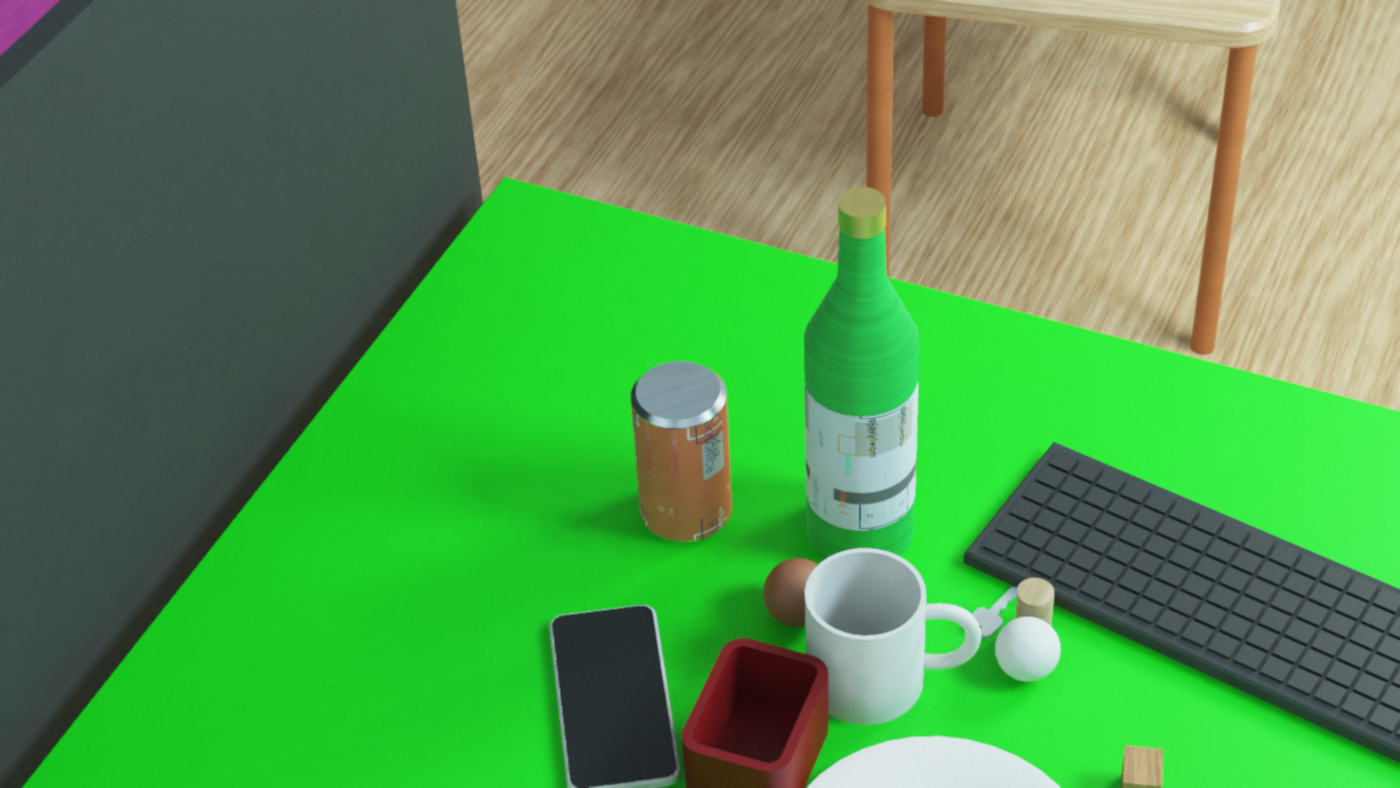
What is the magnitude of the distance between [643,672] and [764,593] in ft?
0.323

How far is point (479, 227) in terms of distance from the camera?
78.49 inches

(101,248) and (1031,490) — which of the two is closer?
(101,248)

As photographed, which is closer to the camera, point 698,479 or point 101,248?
point 101,248

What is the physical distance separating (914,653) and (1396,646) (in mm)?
324

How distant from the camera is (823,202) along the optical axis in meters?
3.024

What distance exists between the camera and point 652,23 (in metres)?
3.312

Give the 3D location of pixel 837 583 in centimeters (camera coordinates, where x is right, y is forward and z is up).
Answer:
(9.1, 161.9, -12.6)

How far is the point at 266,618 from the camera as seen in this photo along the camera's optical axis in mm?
1699

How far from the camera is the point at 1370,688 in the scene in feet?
5.226

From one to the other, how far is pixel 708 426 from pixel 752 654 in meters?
0.165

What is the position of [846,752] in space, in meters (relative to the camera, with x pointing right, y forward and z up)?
(0.096, 1.595, -0.234)

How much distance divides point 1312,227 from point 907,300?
47.25 inches

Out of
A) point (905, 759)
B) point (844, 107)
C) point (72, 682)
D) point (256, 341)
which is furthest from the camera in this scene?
point (844, 107)

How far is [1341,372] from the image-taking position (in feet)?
9.087

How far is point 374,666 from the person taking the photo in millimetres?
1664

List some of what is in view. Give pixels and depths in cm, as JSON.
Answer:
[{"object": "ball", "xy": [788, 591], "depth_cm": 164.2}, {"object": "phone", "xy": [613, 699], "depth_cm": 162.4}]

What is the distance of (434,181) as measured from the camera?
6.546 ft
